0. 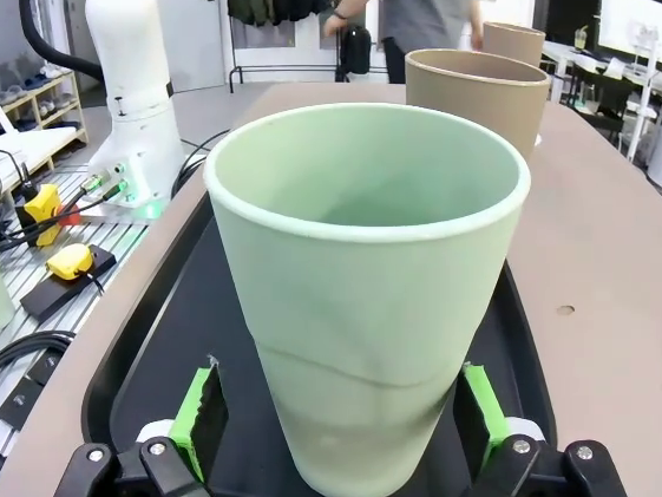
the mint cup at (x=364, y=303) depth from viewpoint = 9.5cm.
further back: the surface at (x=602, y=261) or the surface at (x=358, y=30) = The surface at (x=358, y=30).
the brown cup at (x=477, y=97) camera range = 19.4cm.
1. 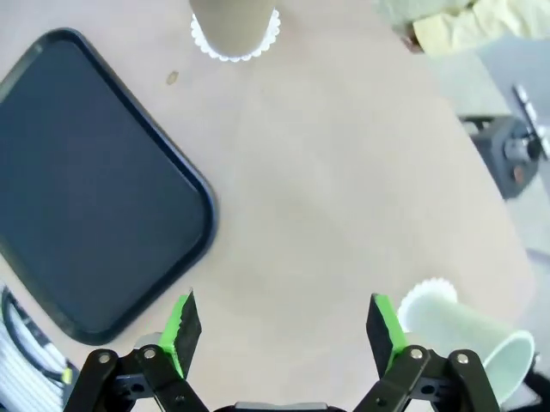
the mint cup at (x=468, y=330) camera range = 24.5cm.
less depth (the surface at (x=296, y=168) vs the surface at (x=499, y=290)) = The surface at (x=296, y=168).
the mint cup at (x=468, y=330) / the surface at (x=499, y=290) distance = 20.1cm.
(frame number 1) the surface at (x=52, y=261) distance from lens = 30.5cm.
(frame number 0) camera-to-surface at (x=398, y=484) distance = 17.7cm.
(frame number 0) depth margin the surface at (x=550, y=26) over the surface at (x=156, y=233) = 306.3cm.
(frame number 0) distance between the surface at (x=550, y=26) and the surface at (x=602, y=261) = 426.2cm.
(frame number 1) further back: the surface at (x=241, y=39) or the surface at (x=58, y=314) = The surface at (x=58, y=314).
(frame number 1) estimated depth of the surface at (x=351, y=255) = 34.0cm.
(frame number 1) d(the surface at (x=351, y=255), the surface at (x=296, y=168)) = 11.4cm.
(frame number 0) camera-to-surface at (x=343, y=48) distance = 348.7cm.
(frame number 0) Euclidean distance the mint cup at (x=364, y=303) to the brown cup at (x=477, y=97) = 14.7cm.
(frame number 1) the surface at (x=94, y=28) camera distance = 27.4cm.
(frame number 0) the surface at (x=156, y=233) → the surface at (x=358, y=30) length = 359.0cm.
